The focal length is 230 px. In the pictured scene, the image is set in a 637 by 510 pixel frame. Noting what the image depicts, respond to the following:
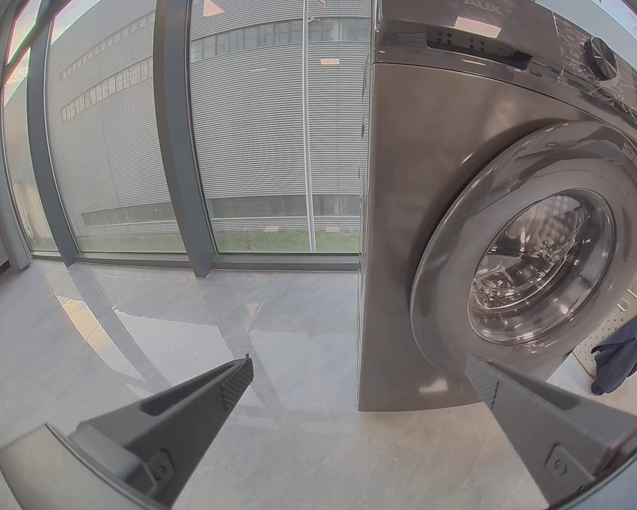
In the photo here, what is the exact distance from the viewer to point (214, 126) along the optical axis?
3.021ft

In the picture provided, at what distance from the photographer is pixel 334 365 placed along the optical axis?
2.238ft

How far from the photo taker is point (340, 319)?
852mm

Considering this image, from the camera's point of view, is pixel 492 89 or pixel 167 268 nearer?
pixel 492 89

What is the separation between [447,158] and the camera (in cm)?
20.6

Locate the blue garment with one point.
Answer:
(627, 348)

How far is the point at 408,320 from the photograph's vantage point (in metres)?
0.329

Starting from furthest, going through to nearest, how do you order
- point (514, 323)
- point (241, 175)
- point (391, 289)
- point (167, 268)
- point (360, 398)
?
point (167, 268), point (241, 175), point (360, 398), point (514, 323), point (391, 289)

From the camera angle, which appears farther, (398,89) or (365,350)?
(365,350)

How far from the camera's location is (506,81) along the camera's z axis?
0.479 feet

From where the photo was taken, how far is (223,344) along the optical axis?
0.782m

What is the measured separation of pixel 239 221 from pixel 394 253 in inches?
40.22

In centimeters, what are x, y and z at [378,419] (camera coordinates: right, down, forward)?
(14.4, 44.0, 51.4)

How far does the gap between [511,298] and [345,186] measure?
795mm

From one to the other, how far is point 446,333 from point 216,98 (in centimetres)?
118.0

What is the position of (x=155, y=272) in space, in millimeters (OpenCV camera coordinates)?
(-973, 109, 1224)

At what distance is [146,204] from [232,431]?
1201mm

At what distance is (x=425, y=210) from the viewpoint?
9.49 inches
